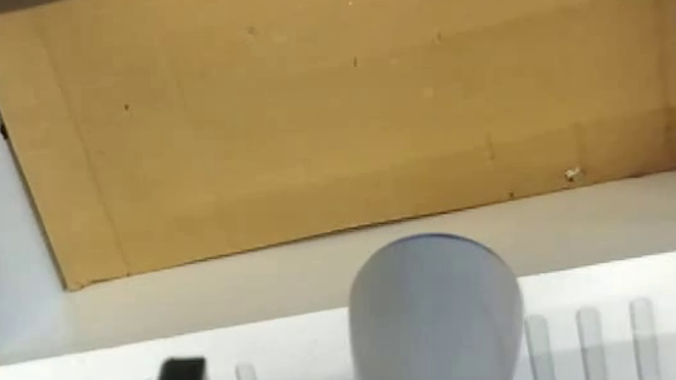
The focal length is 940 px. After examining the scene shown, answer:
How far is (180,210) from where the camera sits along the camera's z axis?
442 mm

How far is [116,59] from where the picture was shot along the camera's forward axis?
42.3 centimetres

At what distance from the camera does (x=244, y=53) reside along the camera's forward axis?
0.417m

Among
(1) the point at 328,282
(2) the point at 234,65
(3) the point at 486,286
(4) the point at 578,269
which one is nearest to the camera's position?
(3) the point at 486,286

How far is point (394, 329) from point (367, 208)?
0.250 metres

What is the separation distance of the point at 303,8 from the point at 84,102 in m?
0.108

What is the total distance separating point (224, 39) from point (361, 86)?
6.3 cm

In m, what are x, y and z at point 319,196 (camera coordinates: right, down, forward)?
(-0.009, 0.003, 0.432)

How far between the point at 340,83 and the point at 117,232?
12.8 cm

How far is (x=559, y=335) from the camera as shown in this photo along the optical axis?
341 mm

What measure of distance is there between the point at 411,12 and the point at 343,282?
118mm

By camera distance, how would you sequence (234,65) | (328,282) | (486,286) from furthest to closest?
(234,65) > (328,282) > (486,286)

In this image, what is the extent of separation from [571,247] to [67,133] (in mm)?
230

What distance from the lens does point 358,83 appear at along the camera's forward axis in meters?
0.416

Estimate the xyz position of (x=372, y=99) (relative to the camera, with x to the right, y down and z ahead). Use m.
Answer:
(0.015, -0.039, 0.417)

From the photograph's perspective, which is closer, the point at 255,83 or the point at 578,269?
the point at 578,269

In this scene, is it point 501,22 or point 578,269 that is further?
point 501,22

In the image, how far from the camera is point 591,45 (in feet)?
1.327

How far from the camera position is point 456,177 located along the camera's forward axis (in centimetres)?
42.3

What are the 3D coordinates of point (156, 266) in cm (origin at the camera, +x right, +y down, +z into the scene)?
(-8.8, 3.7, 45.0)

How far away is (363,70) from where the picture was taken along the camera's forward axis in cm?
41.4

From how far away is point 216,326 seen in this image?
14.15 inches

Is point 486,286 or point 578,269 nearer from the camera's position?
point 486,286
